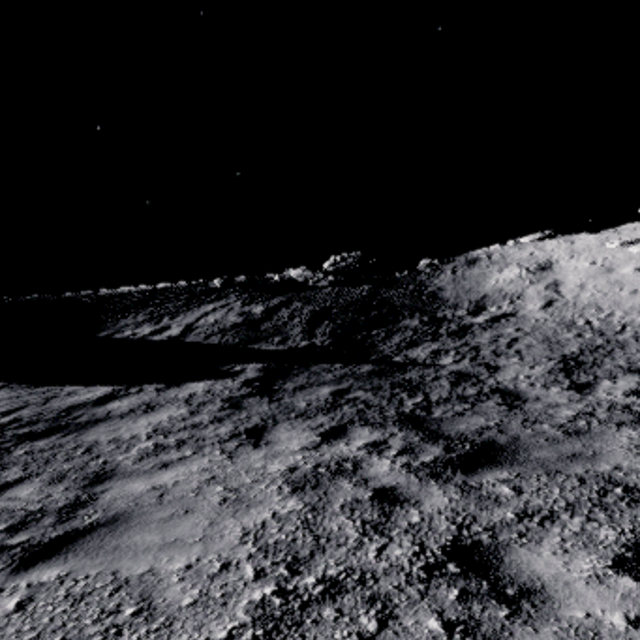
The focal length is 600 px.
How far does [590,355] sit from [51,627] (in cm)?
1016

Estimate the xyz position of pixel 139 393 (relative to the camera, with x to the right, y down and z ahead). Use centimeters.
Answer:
(-335, 136, 1068)

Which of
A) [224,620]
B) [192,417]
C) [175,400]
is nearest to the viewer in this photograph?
[224,620]

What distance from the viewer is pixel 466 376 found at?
10.9 meters

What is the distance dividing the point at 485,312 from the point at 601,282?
2.76 meters

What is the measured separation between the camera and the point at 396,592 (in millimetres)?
3901

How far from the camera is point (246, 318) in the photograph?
16862mm

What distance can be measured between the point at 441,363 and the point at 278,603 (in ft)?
28.0

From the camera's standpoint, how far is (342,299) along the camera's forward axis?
60.4 feet

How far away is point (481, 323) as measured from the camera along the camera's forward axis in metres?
14.8

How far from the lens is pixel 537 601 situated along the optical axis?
12.4 feet

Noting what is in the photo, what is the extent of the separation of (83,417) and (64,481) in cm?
303

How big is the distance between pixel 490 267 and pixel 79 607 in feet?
59.6

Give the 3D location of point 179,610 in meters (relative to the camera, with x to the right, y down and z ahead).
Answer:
(-0.90, 1.82, 3.69)

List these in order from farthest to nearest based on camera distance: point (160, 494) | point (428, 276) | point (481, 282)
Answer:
point (428, 276)
point (481, 282)
point (160, 494)

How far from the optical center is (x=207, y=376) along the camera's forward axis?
11.7m

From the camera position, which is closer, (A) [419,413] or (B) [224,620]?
(B) [224,620]

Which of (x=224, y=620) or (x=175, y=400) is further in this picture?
(x=175, y=400)

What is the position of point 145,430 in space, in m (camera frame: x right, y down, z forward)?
(-2.50, 1.58, 8.23)

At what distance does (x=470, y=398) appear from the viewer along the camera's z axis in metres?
9.53

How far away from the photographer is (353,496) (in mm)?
5606

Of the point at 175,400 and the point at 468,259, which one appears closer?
the point at 175,400

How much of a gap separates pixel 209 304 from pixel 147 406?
9482mm
